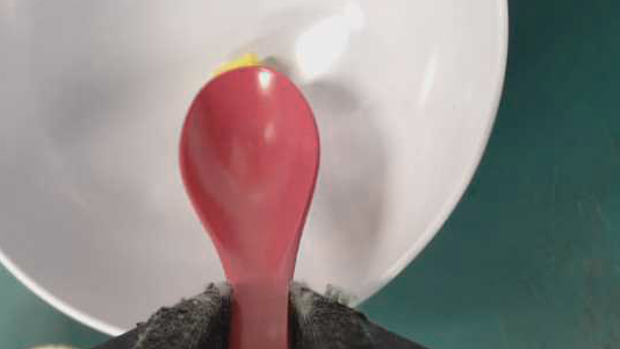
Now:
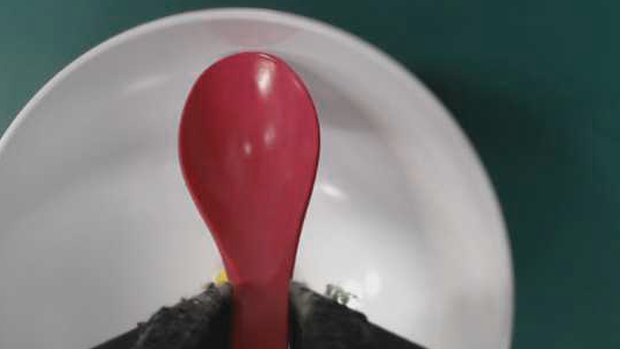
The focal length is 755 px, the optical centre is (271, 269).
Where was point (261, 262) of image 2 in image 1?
moved
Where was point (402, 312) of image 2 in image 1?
[416, 32]
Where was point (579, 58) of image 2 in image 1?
out of view
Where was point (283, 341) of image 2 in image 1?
moved
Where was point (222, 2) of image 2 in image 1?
out of view
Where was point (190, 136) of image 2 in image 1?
moved
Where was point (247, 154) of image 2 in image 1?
moved
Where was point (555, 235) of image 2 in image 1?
out of view
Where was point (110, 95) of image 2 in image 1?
out of view
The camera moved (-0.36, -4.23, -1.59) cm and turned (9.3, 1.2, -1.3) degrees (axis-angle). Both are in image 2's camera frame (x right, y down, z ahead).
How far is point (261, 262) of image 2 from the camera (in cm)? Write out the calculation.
In image 1: it moved, so can't triangulate
Depth: about 16.8 cm
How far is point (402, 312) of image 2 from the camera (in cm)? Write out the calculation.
In image 1: (416, 32)
Lens distortion: small
Without the rotation = (416, 32) rotated by (-9.3, -1.2, 1.3) degrees = (399, 165)
Disparity in y = 165 - 312 = -147 px
Pixels from centre = 165 - 269 = -104 px
Depth = (focal length * move down - pixels from centre * move ahead) / disparity = (755 * (-4.23) - (-104) * (-1.59)) / (-147) = (-3193.65 - 165.36) / (-147) = -3359.01 / (-147) = 22.9 cm
